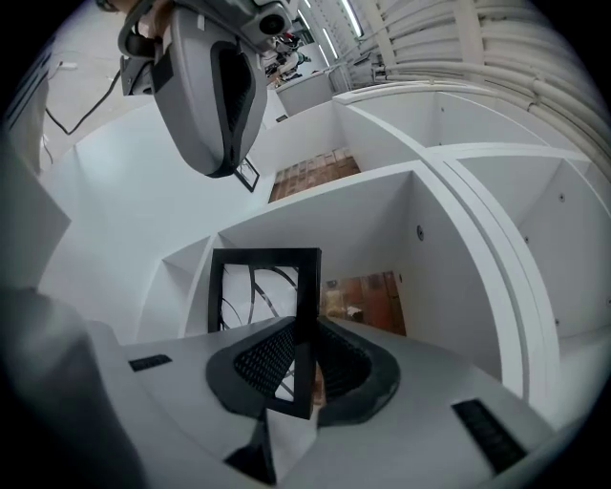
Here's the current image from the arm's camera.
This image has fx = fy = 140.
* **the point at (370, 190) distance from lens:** 12.0cm
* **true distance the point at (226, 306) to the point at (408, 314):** 25.7cm
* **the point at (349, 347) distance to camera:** 6.5cm
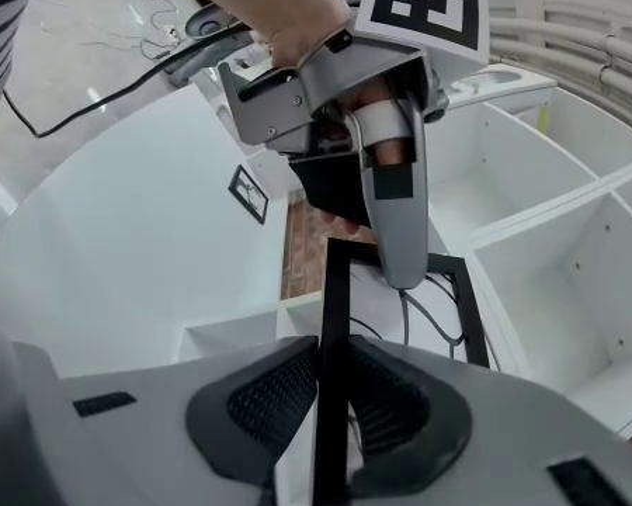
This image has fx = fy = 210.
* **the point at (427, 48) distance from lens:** 5.7cm
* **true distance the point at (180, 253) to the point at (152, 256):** 7.1cm
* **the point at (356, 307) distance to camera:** 12.9cm
